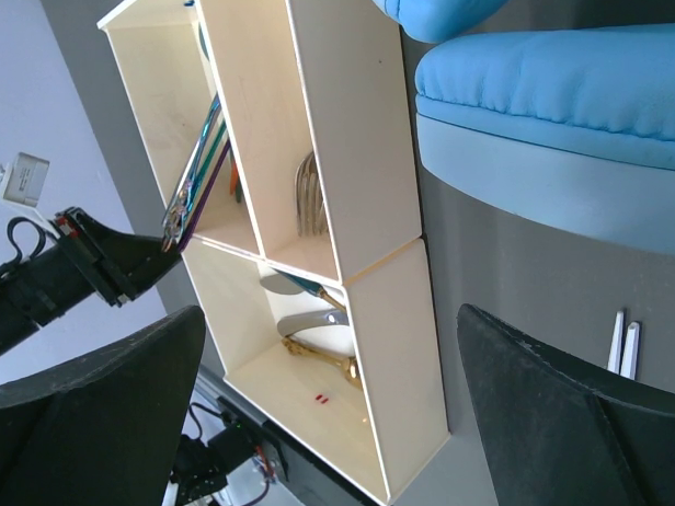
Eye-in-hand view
From the camera's point of view, which is nearer: the point at (594, 52) or the point at (168, 371)? point at (594, 52)
From the camera's point of view, which is nearer: the point at (307, 372) or the point at (179, 337)? point at (179, 337)
From the camera's point of view, which is nearer: the point at (73, 461) or the point at (119, 278)? point at (73, 461)
How far back from the lens is the point at (55, 414)? Answer in centimetres. 7.0
In the actual world, the point at (168, 371) is how far from the point at (73, 461)? Answer in centimetres. 4.2
What's the as-the-crow-flies distance from the point at (55, 414) to the point at (179, 337)? Answer in centimetres. 5.4
How far off is the point at (594, 52) from the point at (307, 372)? Answer in centimetres. 37.0
